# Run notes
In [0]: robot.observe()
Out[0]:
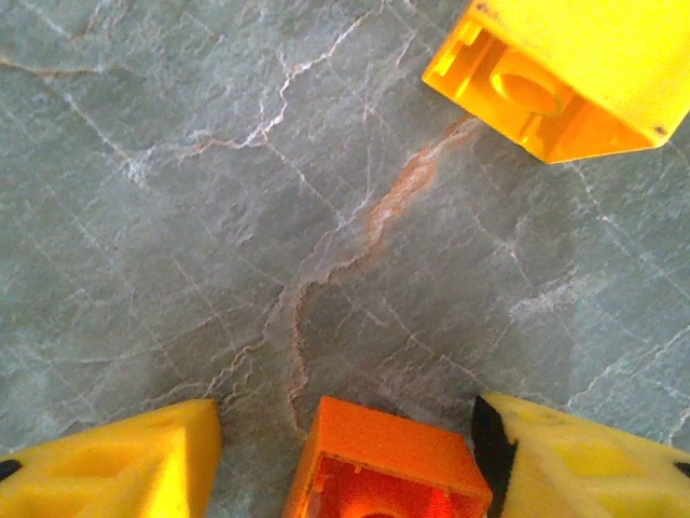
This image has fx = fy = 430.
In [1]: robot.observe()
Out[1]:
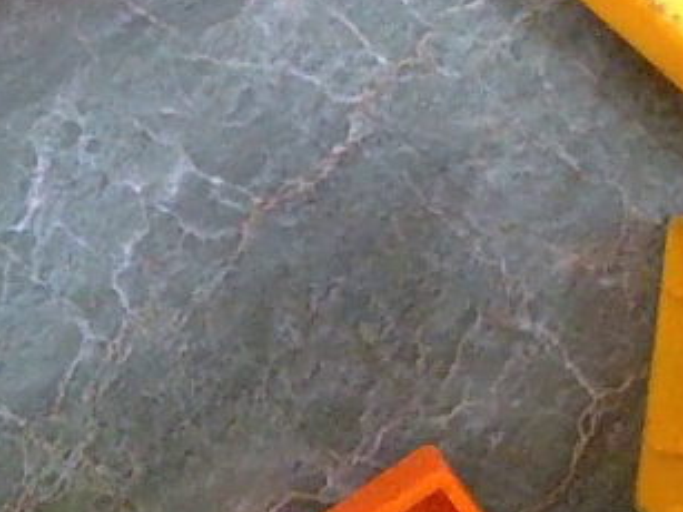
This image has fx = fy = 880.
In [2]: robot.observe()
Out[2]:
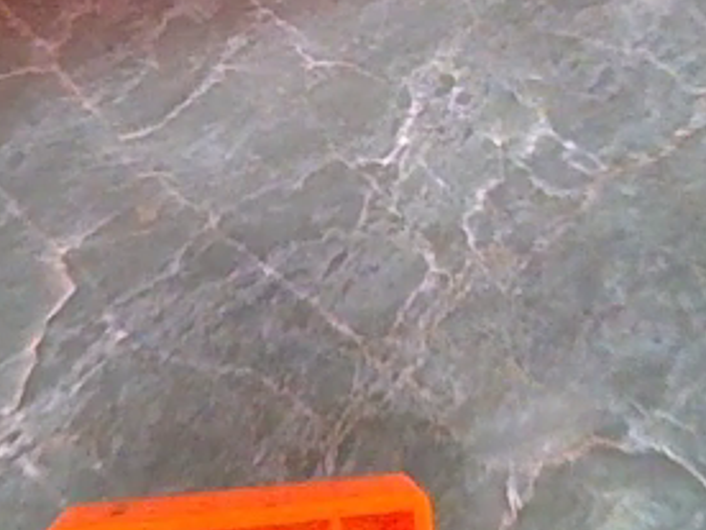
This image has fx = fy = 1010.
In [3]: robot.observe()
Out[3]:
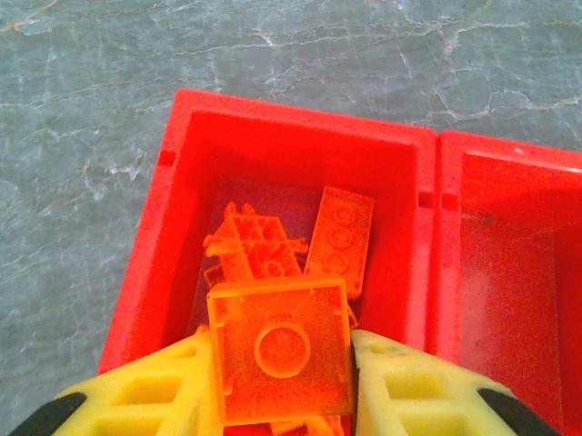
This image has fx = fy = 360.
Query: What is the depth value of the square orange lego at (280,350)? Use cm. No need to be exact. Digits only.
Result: 8
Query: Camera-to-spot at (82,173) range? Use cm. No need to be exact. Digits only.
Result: 23
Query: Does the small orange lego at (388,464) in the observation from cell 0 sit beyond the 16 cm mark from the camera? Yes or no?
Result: No.
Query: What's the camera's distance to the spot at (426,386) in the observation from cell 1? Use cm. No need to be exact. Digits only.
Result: 9
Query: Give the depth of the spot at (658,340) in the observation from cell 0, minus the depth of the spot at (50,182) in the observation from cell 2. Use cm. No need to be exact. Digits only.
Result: -2
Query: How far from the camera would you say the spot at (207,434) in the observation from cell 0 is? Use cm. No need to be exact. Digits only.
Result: 9
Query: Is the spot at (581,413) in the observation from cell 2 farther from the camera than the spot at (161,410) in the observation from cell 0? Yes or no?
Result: Yes.
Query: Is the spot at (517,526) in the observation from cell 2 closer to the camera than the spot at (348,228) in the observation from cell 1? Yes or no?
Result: No.
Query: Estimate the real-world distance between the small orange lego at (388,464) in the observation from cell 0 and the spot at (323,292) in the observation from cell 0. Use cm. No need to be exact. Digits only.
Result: 4
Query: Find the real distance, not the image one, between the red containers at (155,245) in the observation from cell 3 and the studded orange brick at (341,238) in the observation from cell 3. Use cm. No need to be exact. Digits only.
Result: 10
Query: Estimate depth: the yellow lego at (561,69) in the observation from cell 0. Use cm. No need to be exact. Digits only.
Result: 5
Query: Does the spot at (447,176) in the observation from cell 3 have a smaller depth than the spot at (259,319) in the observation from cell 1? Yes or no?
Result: No.
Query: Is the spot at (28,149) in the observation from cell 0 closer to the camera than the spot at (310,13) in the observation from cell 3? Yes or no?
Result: Yes.
